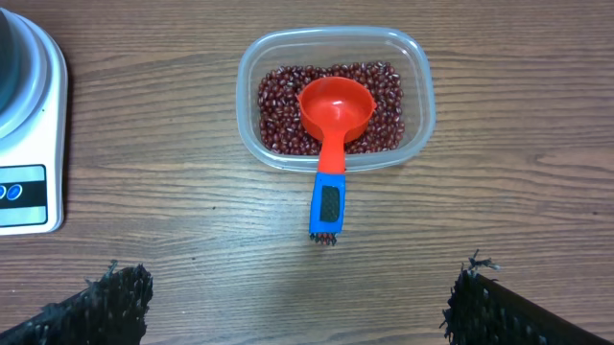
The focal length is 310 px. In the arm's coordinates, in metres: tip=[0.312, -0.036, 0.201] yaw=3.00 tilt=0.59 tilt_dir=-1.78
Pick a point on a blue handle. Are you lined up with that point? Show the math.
Blue handle: pixel (327, 199)
Spot straight below the gripper: (294, 242)
Error right in the image: about 0.021 m
Error up in the image: about 0.035 m
Image right, in the arm's axes = (cos(yaw), sin(yaw)) = (cos(3.00), sin(3.00)) = (-0.990, 0.141)
Image up, in the arm's axes = (-sin(yaw), cos(yaw)) = (-0.141, -0.990)
Move = error right * image right + error up * image up = 0.021 * (-0.990, 0.141) + 0.035 * (-0.141, -0.990) = (-0.026, -0.032) m
New position = tip + move = (0.312, -0.036) + (-0.026, -0.032) = (0.286, -0.068) m
Length of the move = sqrt((-0.026)^2 + (-0.032)^2) = 0.041 m
Lined up (within 0.02 m)? 0.041 >= 0.02, so no
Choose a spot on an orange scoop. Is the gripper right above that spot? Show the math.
Orange scoop: pixel (336, 100)
Spot straight below the gripper: (294, 242)
Error right in the image: about 0.037 m
Error up in the image: about 0.133 m
Image right, in the arm's axes = (cos(yaw), sin(yaw)) = (cos(3.00), sin(3.00)) = (-0.990, 0.141)
Image up, in the arm's axes = (-sin(yaw), cos(yaw)) = (-0.141, -0.990)
Move = error right * image right + error up * image up = 0.037 * (-0.990, 0.141) + 0.133 * (-0.141, -0.990) = (-0.055, -0.126) m
New position = tip + move = (0.312, -0.036) + (-0.055, -0.126) = (0.257, -0.162) m
Length of the move = sqrt((-0.055)^2 + (-0.126)^2) = 0.137 m
Lined up (within 0.02 m)? 0.137 >= 0.02, so no
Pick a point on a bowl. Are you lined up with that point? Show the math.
Bowl: pixel (320, 47)
Spot straight below the gripper: (294, 242)
Error right in the image: about 0.020 m
Error up in the image: about 0.170 m
Image right, in the arm's axes = (cos(yaw), sin(yaw)) = (cos(3.00), sin(3.00)) = (-0.990, 0.141)
Image up, in the arm's axes = (-sin(yaw), cos(yaw)) = (-0.141, -0.990)
Move = error right * image right + error up * image up = 0.020 * (-0.990, 0.141) + 0.170 * (-0.141, -0.990) = (-0.044, -0.165) m
New position = tip + move = (0.312, -0.036) + (-0.044, -0.165) = (0.268, -0.201) m
Length of the move = sqrt((-0.044)^2 + (-0.165)^2) = 0.171 m
Lined up (within 0.02 m)? 0.171 >= 0.02, so no
